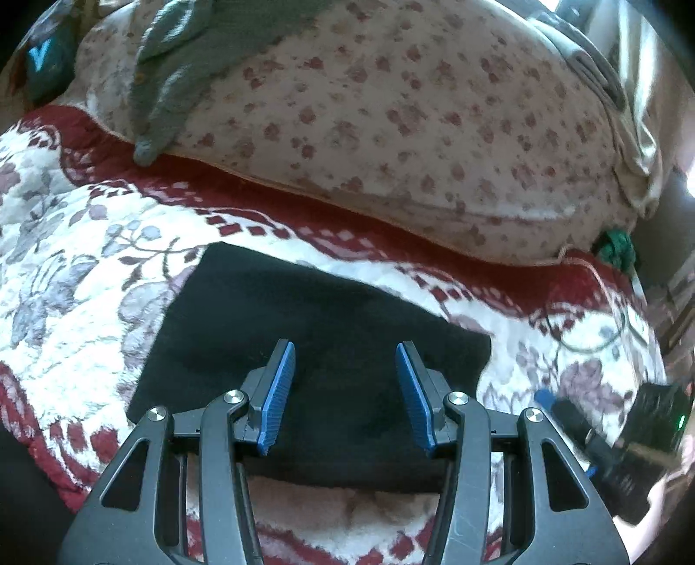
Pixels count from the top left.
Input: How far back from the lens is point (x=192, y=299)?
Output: Approximately 16.3 centimetres.
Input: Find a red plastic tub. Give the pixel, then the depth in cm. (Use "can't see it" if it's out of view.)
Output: can't see it
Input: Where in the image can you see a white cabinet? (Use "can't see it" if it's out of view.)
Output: can't see it
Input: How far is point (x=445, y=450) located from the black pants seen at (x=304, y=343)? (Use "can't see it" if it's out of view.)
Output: Approximately 11.7 centimetres.
